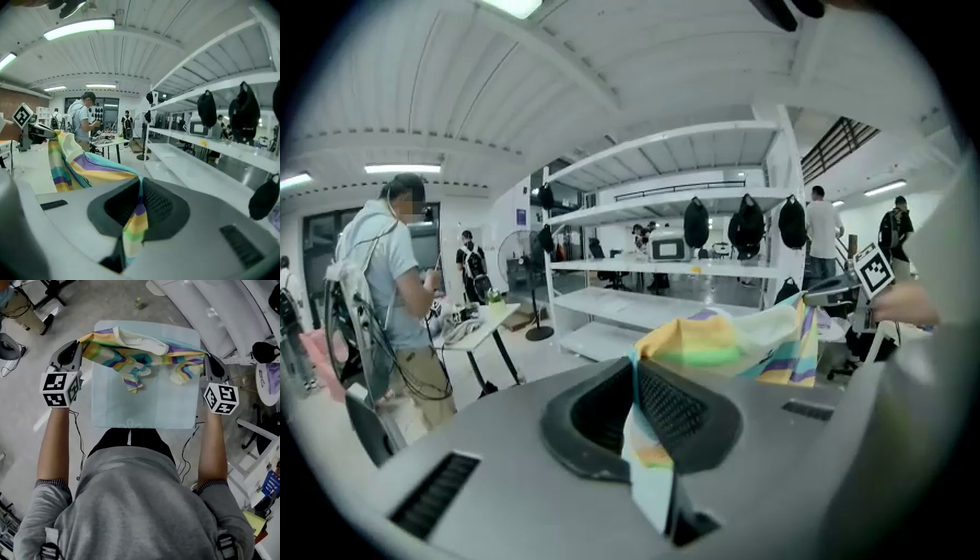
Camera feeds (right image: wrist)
Give me the range from the camera to pixel <632, 207>.
A) 1.0 meters B) 0.7 meters
A
Give me the range from the camera to pixel <545, 134>.
A) 1.8 meters B) 2.9 meters
A
Give me the range from the camera to pixel <494, 240>.
A) 3.2 meters B) 6.3 meters C) 1.6 meters
A
Give me the range from the camera to pixel <504, 186>.
A) 2.8 meters B) 6.0 meters
A
Give me the range from the camera to pixel <583, 173>.
A) 0.5 meters B) 0.9 meters C) 2.1 meters D) 1.3 meters
D
Give me the range from the camera to pixel <752, 228>.
A) 0.7 meters B) 1.3 meters
A
